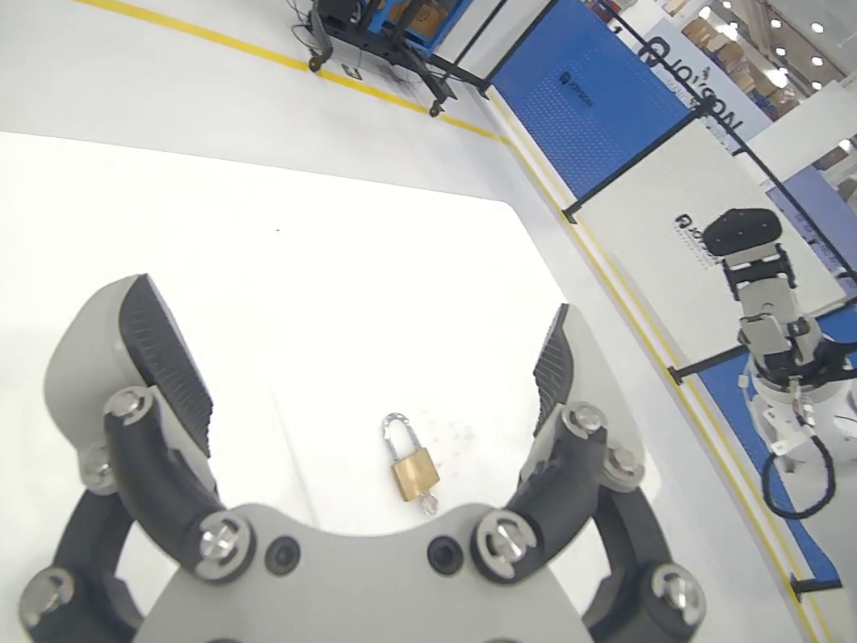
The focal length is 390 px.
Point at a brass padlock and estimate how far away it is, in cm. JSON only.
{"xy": [414, 473], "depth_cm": 35.9}
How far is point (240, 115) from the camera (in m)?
1.61
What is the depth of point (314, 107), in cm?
194.0
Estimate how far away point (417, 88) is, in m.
2.80
